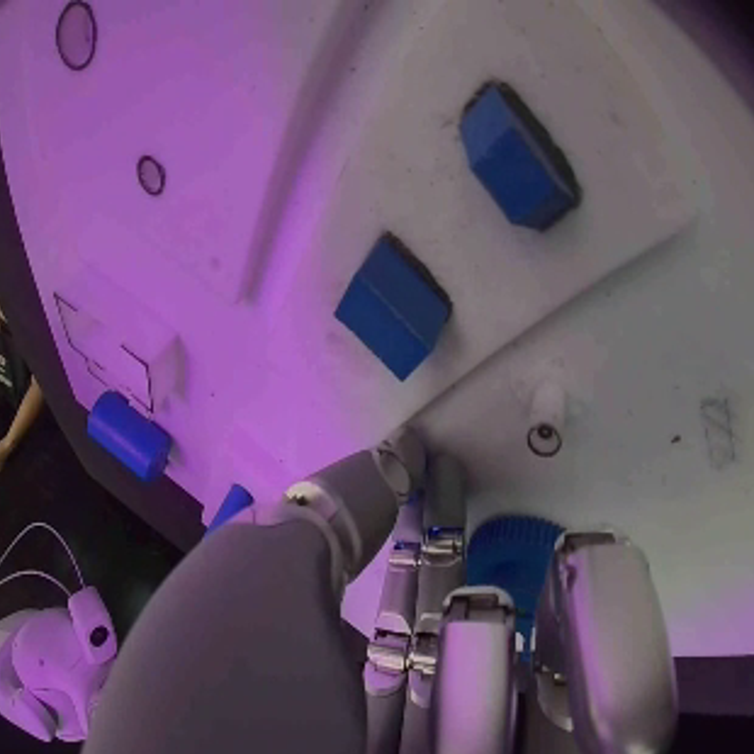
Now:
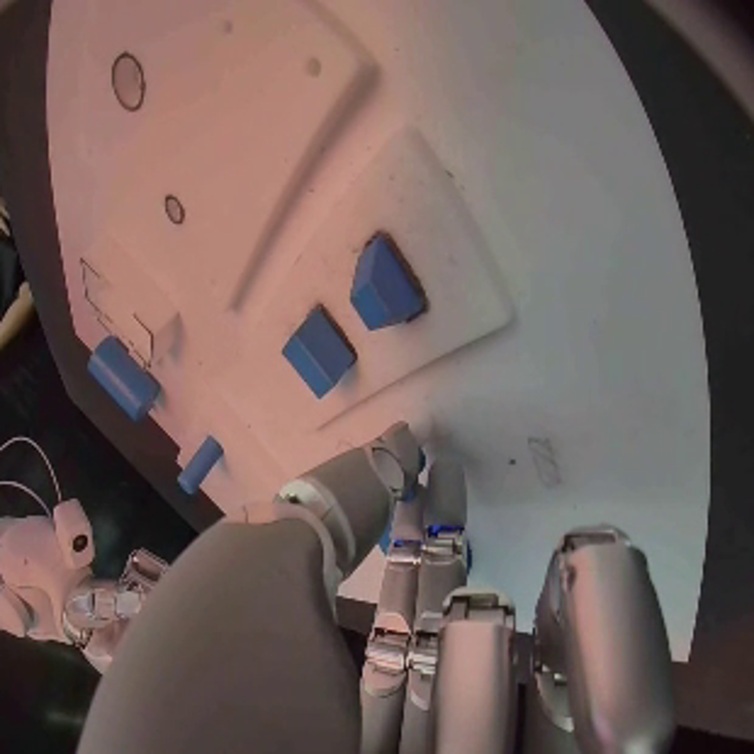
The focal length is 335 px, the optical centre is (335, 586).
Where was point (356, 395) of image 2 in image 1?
[453, 370]
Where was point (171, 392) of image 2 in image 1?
[183, 441]
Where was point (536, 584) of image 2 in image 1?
[678, 597]
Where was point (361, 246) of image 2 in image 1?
[457, 113]
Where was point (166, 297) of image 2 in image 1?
[160, 317]
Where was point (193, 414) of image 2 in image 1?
[212, 462]
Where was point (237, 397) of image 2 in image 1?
[264, 426]
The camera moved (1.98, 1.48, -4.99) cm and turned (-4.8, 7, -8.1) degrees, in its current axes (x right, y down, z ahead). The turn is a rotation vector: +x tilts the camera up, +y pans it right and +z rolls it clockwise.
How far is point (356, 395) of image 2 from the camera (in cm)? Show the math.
In image 1: (453, 370)
Lens distortion: too large to triangulate
Estimated depth ≈ 13.4 cm
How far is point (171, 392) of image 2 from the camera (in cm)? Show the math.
In image 1: (183, 441)
Lens distortion: too large to triangulate
Estimated depth ≈ 24.8 cm
